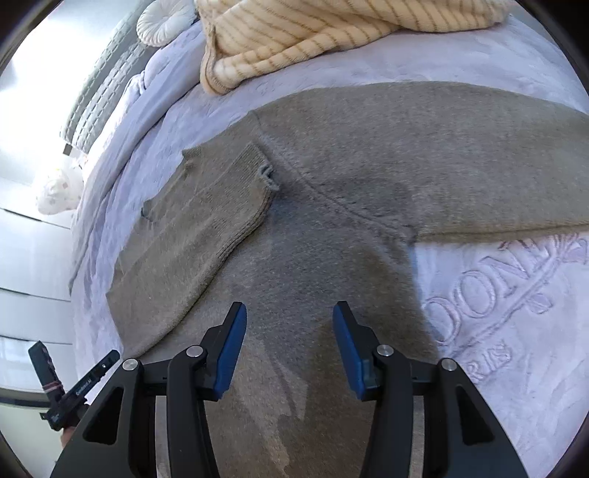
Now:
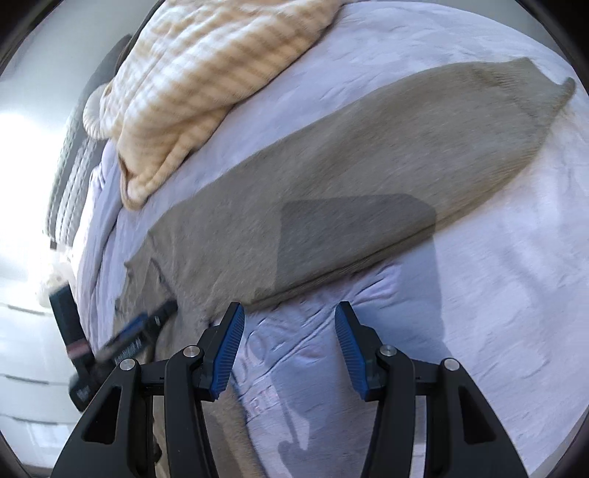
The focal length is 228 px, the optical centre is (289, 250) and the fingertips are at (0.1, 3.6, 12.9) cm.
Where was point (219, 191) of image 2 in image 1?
[412, 94]
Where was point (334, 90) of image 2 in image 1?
[525, 79]
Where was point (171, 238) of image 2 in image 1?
[311, 121]
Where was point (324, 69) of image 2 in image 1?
[510, 56]
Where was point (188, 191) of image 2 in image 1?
[340, 81]
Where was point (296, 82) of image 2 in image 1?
[485, 49]
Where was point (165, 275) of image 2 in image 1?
[285, 165]
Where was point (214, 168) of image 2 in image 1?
[383, 72]
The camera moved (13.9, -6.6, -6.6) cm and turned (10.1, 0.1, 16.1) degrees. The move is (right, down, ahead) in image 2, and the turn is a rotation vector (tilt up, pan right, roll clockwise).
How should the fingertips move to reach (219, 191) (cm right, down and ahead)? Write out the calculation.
In image 1: (412, 94)
Lens distortion: too large to triangulate
Depth ≈ 22.6 cm
Right of the camera ≈ -7.4 cm
Down from the camera ≈ -6.3 cm
From the fingertips = (right, down, depth) - fingertips = (-7.4, -6.3, 22.6) - (0.1, 3.6, 12.9) = (-7.5, -9.9, 9.7) cm
Between the fingers? no
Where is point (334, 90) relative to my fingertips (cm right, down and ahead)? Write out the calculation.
In image 1: (525, 79)
Lens distortion: too large to triangulate
Depth ≈ 17.0 cm
Right of the camera ≈ 4.2 cm
Down from the camera ≈ -14.9 cm
From the fingertips = (right, down, depth) - fingertips = (4.2, -14.9, 17.0) - (0.1, 3.6, 12.9) = (4.1, -18.5, 4.1) cm
Between the fingers? no
